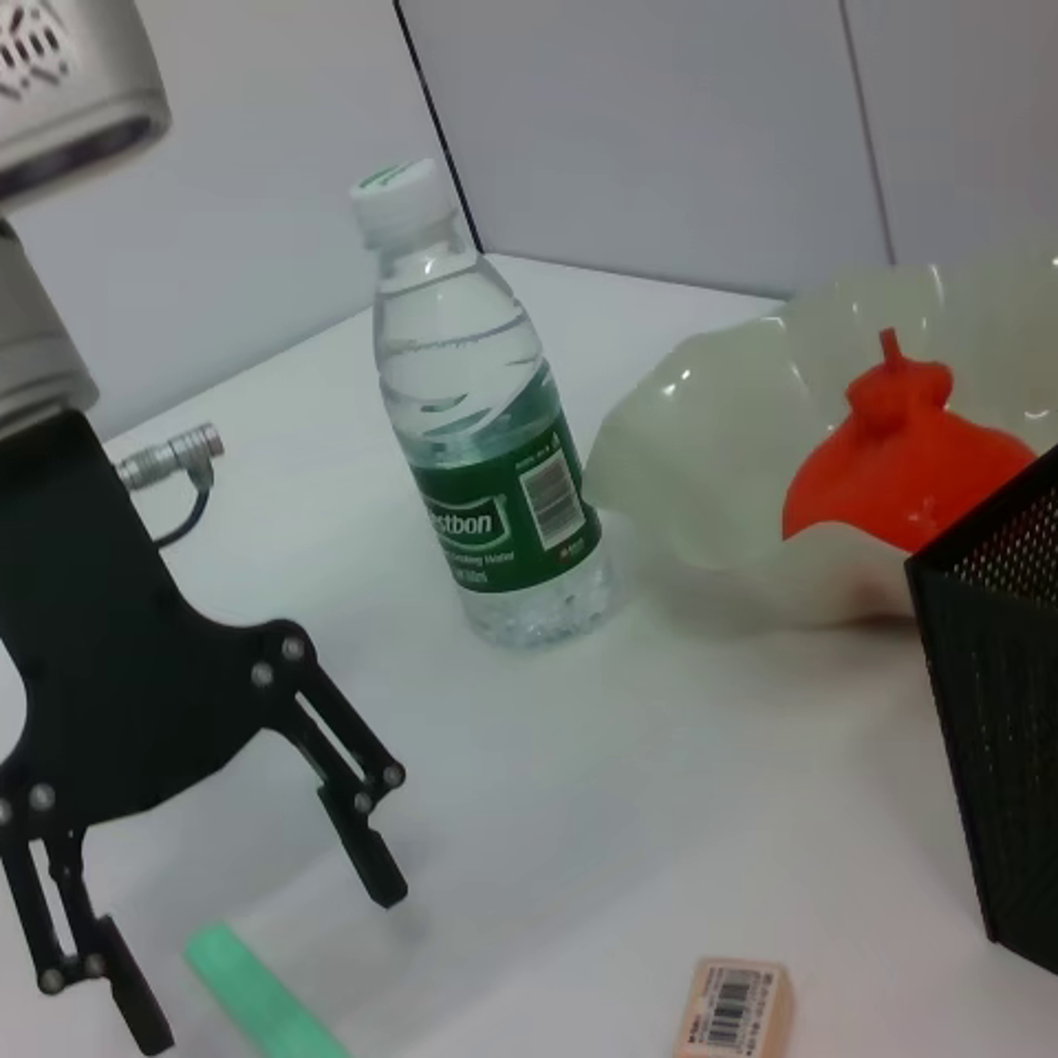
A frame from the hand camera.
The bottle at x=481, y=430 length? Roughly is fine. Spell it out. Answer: Eighteen centimetres
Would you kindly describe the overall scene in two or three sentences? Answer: A black two-fingered robot gripper hangs over a white surface on the left side of the view. Around it are a clear plastic bottle with a green label, a pale wavy-edged bowl holding a shiny red object, and a black mesh container. A green strip-like item and a small tan block with a barcode lie near the front.
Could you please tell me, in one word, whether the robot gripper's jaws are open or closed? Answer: Open
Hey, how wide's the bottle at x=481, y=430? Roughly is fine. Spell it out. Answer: Six centimetres
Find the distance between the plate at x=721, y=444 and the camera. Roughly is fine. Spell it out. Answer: Fifty-three centimetres
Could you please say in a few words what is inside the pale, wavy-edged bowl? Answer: A shiny red object with a stem-like top
